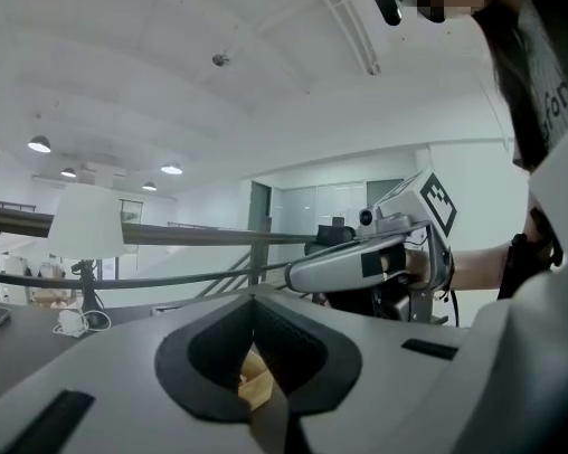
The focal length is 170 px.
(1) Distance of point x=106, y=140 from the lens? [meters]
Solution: Looks like 2.619 m.
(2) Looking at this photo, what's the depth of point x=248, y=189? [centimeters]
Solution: Roughly 412.5 cm from the viewpoint.
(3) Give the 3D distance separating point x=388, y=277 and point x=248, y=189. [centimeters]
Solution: That's roughly 422.3 cm.
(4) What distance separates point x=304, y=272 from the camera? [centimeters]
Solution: The camera is 14.1 cm from point x=304, y=272.
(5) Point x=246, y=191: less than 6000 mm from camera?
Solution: Yes.
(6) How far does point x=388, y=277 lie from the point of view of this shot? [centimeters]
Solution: The camera is 13.7 cm from point x=388, y=277.
